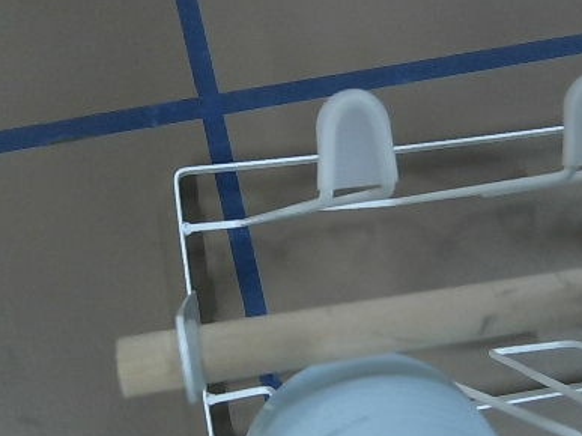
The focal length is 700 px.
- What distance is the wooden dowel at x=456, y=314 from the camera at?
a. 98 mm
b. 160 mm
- b
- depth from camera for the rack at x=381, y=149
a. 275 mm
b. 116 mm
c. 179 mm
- c
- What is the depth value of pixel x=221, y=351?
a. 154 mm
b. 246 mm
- a
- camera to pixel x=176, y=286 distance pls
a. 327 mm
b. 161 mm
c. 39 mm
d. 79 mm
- a
